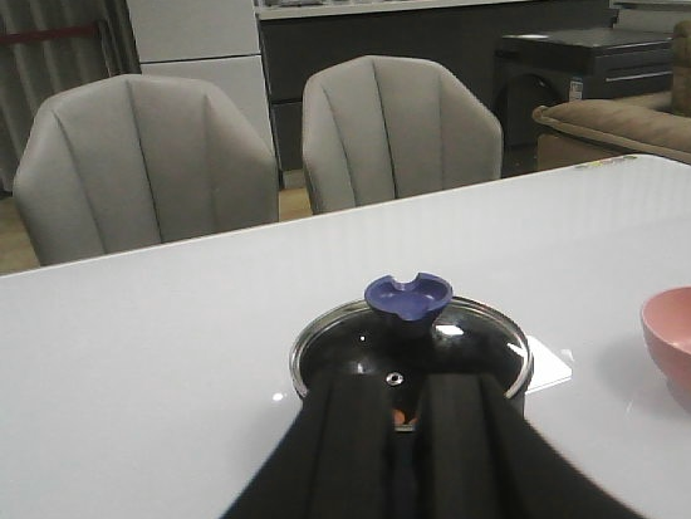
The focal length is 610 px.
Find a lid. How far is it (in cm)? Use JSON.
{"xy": [470, 337], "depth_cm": 44.2}
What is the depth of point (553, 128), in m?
1.91
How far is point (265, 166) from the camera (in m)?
1.26
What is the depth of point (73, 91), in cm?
124.0
